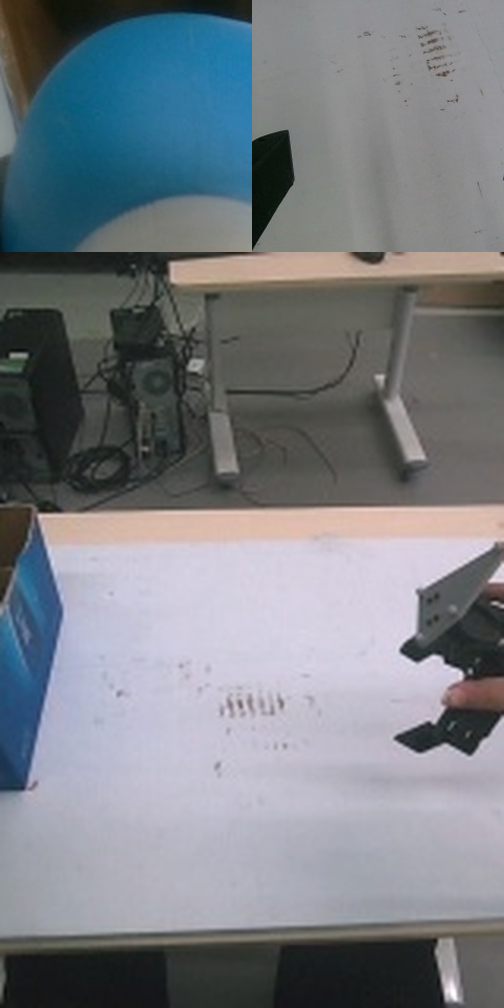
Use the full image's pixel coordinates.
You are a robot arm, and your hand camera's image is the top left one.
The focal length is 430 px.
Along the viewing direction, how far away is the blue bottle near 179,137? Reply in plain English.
Its depth is about 8.0 cm.

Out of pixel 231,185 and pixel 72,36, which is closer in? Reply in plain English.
The nearer one is pixel 231,185.

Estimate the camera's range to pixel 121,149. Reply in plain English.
8.0 cm.

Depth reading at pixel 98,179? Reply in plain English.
It's about 7.9 cm away.

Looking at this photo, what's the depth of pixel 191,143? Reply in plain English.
About 7.9 cm from the camera.

